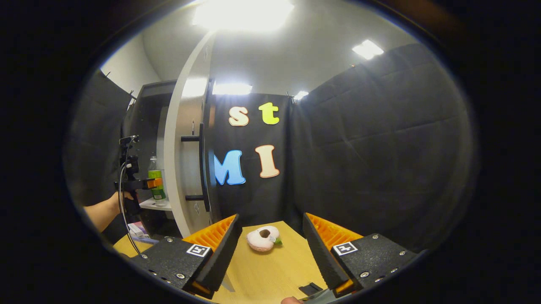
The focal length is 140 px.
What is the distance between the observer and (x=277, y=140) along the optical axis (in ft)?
3.818

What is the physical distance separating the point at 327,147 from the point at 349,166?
0.225 metres

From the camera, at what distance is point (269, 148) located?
112.5 cm

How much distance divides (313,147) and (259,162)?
0.451m

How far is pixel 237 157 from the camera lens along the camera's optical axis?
3.388 feet

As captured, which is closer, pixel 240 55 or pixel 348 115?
pixel 348 115

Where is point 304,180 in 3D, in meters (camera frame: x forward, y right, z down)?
(1.012, 0.263, 0.225)

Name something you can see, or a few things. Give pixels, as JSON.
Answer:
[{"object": "tabletop", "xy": [270, 270]}]

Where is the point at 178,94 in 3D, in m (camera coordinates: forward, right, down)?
(0.135, -0.129, -0.095)

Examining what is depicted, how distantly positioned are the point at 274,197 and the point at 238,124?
0.763 metres

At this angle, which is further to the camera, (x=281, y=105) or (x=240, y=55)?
(x=240, y=55)

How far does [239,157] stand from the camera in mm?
1037

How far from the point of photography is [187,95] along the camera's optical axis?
171 mm

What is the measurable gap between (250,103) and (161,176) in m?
1.037

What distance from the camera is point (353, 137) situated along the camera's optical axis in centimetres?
70.6

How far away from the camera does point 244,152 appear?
1.064 metres

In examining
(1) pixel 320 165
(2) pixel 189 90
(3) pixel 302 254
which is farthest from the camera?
(1) pixel 320 165

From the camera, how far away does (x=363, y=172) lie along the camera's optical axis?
0.633m
